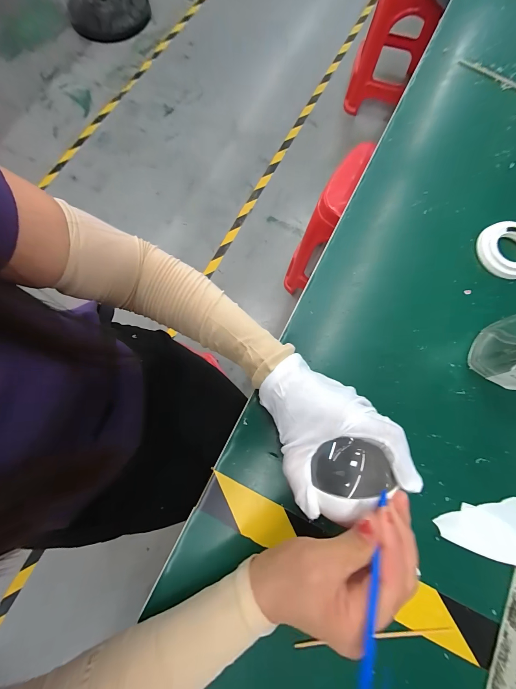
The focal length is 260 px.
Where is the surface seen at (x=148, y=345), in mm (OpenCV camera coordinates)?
(-215, 5, 533)

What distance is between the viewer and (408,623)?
225mm

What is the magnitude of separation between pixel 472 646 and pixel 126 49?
2.607 metres

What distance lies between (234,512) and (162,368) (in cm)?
34.3

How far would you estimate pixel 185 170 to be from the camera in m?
1.388

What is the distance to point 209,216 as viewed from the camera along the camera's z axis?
4.492 ft

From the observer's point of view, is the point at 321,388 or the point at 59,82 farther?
the point at 59,82

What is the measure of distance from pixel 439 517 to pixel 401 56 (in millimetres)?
2162

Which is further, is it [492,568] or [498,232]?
[498,232]

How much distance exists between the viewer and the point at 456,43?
0.425 m

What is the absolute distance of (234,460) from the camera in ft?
0.874

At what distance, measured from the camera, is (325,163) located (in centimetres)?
132.3

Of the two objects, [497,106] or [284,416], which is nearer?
[284,416]

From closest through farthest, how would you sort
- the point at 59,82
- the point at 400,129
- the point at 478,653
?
1. the point at 478,653
2. the point at 400,129
3. the point at 59,82

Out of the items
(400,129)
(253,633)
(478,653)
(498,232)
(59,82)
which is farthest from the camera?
(59,82)

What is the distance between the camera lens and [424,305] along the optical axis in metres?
0.306

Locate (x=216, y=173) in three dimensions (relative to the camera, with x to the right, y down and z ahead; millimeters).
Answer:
(-201, -841, 1366)

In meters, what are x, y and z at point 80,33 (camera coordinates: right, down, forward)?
(-1.031, -1.808, 1.671)

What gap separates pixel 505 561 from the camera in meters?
0.233

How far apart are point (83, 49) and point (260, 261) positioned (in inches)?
67.93

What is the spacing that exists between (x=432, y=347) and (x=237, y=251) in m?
1.086

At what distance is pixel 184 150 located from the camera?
1.368 metres

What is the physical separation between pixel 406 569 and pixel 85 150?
2.059 meters
